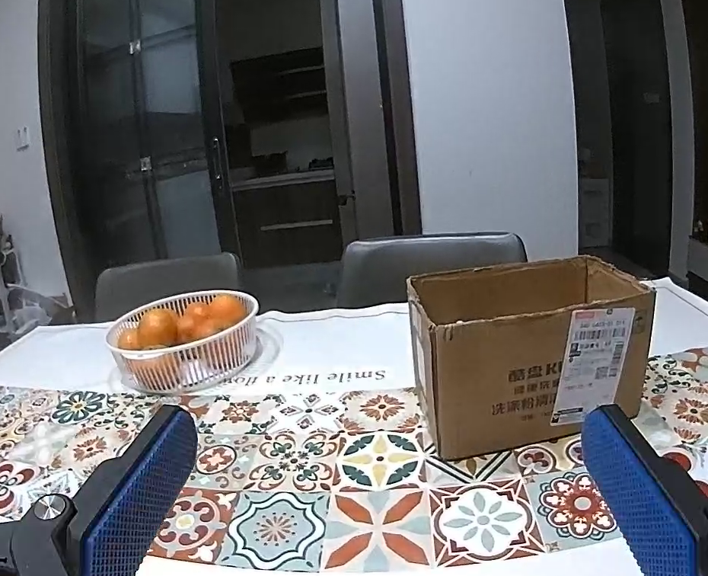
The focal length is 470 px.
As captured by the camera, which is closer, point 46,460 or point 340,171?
point 46,460

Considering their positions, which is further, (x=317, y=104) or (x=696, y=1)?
(x=317, y=104)

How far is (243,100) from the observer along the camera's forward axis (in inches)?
139.79

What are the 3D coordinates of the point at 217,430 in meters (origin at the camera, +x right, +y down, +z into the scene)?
(-0.167, 0.172, 0.533)

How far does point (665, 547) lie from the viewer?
0.211 feet

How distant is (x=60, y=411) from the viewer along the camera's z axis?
59.0cm

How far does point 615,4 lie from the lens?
2610mm

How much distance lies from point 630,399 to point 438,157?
4.133ft

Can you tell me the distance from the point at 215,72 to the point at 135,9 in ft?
1.701

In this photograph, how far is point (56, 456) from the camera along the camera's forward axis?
48.4 centimetres

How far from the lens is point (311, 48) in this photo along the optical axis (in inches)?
130.03

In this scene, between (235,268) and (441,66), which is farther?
(441,66)

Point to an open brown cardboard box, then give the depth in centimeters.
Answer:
[527,356], 39.8 centimeters

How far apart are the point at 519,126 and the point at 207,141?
1.159m

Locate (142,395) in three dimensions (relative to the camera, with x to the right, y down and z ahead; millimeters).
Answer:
(-313, 158, 629)

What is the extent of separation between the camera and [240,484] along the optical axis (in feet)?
1.431

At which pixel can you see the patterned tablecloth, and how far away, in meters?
(272, 527), 0.377 meters

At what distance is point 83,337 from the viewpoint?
2.851 ft

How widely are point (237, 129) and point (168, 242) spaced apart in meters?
2.134
